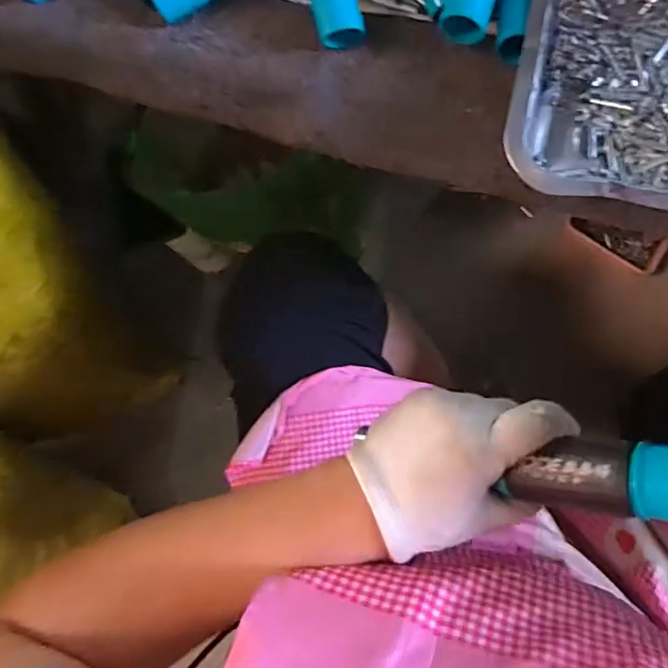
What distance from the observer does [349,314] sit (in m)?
0.57

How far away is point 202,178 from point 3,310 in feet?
0.91

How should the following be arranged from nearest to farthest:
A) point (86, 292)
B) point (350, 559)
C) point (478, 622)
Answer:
point (478, 622)
point (350, 559)
point (86, 292)

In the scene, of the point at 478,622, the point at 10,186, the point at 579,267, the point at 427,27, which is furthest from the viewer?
the point at 579,267

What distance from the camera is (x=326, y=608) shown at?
24.8 centimetres

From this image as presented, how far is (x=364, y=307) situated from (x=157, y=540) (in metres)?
0.33

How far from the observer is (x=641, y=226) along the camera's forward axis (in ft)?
2.84

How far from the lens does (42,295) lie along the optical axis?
2.249ft

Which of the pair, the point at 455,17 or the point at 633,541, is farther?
the point at 633,541

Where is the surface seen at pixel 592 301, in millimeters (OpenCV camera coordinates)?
(492, -62, 924)

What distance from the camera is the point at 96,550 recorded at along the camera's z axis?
0.32m

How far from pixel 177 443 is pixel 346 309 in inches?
20.16

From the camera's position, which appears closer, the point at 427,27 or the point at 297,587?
the point at 297,587

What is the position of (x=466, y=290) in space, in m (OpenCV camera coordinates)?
(0.273, -0.089, 1.021)

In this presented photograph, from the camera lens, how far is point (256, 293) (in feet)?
1.66

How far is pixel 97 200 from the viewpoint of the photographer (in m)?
0.97

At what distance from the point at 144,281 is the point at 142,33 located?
1.619 ft

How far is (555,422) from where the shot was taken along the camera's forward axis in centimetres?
24.7

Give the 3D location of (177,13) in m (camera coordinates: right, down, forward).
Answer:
(-0.105, -0.224, 0.377)

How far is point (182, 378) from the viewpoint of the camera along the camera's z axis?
93.6 centimetres

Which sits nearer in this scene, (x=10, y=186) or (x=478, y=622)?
(x=478, y=622)

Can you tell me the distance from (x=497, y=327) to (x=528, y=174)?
75.2 centimetres

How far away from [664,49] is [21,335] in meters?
0.72
